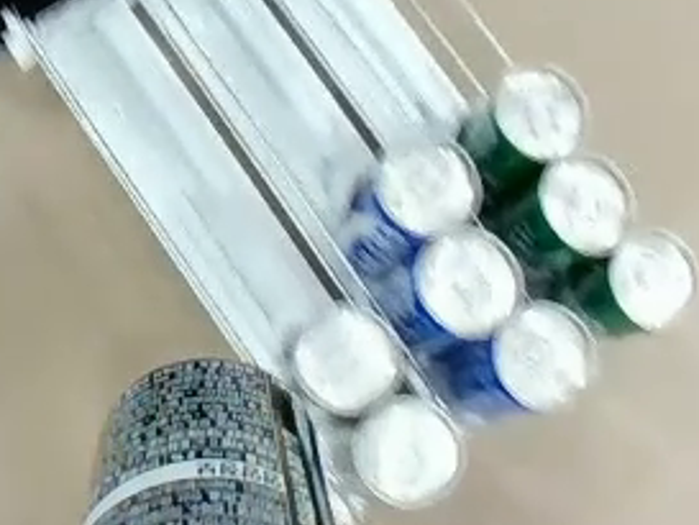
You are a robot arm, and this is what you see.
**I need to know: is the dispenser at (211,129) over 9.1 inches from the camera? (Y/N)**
Y

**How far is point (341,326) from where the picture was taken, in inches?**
17.5

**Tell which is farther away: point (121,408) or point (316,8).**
point (316,8)

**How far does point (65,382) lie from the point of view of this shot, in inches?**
21.3

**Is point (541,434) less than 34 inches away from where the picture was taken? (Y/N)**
Y

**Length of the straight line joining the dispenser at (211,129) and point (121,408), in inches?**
16.2

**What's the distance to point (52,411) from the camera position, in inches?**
21.1

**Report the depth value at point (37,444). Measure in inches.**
20.9

